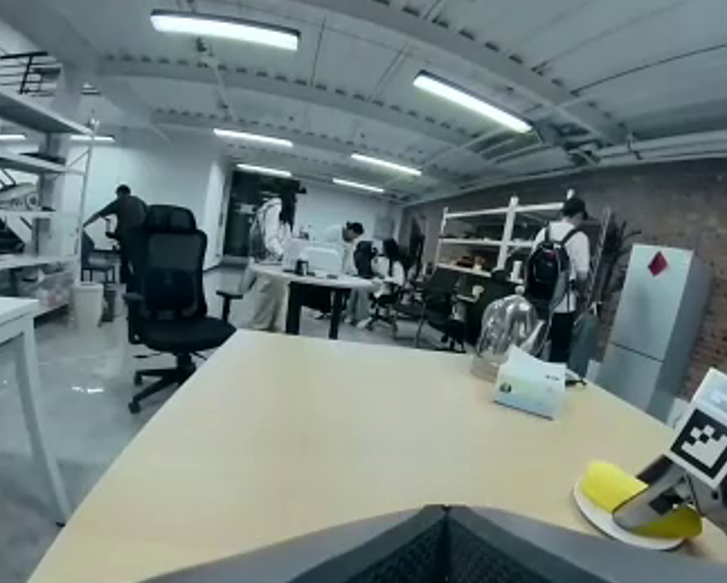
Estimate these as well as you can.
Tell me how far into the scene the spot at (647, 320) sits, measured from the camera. Close to 6.4 ft.
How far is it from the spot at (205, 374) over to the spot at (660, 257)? Estimated: 9.1 ft.
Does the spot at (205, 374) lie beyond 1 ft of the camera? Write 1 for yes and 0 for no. 1
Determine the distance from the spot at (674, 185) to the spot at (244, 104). Looks like 17.2 ft.
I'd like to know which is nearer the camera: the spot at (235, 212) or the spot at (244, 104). The spot at (244, 104) is closer to the camera.
